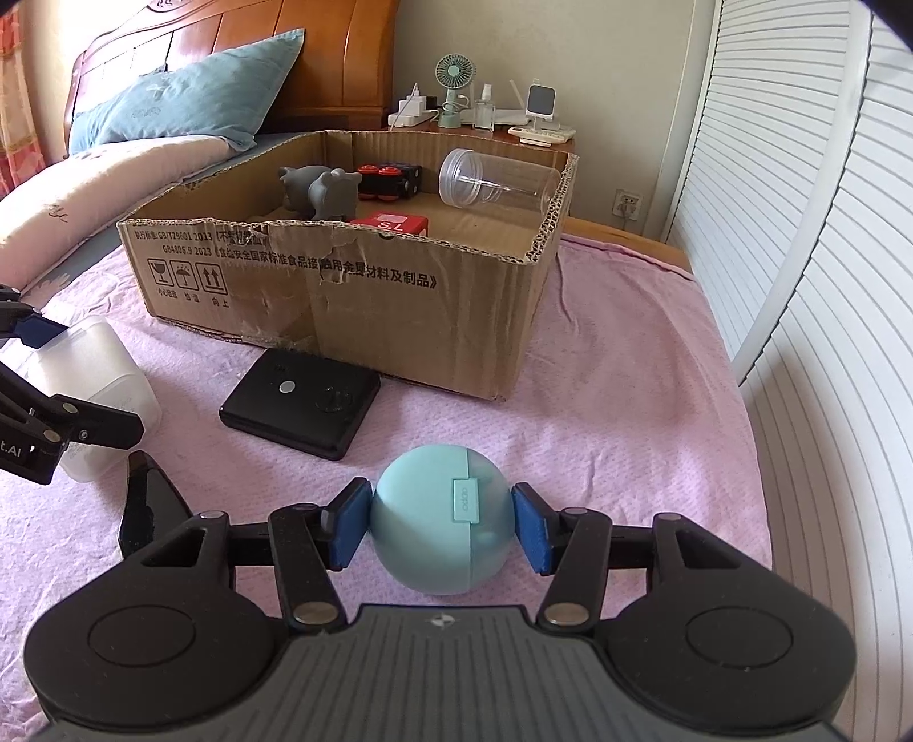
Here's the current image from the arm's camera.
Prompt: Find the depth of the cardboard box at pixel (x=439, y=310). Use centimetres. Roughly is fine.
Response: I'd say 17 cm.

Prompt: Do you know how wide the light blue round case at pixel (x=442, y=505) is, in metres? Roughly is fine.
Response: About 0.04 m.

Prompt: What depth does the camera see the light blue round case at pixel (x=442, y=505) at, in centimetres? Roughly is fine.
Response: Close to 12 cm.

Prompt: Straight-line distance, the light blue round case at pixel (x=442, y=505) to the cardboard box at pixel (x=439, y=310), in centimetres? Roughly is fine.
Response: 8 cm or so.

